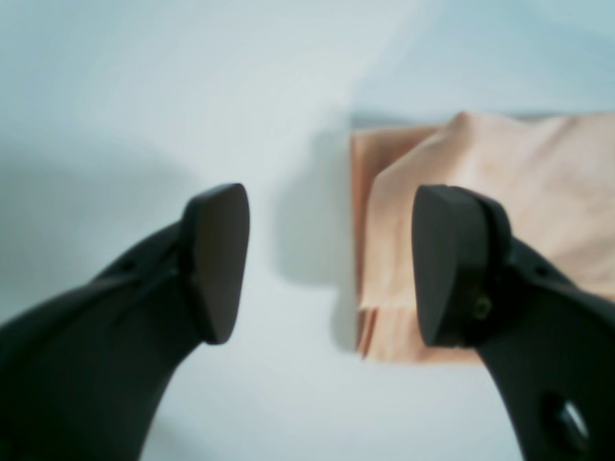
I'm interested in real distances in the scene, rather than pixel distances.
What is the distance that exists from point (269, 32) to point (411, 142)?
9.9 centimetres

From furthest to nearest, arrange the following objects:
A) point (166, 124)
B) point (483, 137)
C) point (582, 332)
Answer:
point (166, 124), point (483, 137), point (582, 332)

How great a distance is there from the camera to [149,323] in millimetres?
76

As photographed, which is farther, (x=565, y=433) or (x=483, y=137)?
(x=483, y=137)

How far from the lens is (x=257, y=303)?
8.33 inches

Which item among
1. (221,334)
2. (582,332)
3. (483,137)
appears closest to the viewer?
(582,332)

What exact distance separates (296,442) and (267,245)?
0.370ft

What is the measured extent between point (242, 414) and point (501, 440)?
143 millimetres

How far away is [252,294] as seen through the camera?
8.34 inches

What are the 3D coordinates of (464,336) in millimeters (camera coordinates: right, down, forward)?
(37, 25, 84)

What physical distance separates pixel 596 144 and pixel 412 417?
6.60 inches

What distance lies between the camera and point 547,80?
0.183m

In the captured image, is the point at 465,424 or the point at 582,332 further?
the point at 465,424

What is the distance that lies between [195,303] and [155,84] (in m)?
0.179

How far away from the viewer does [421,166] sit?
17.2 cm

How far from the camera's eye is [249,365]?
21.4cm

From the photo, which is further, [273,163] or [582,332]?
[273,163]

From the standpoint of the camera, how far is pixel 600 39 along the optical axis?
177 mm

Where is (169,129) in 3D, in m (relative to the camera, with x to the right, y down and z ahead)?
(-0.077, -0.058, 0.220)

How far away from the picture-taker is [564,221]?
0.547ft

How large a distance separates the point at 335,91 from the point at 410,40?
0.048 metres

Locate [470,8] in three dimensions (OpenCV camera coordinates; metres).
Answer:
(0.085, -0.116, 0.190)

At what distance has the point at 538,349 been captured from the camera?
68 mm
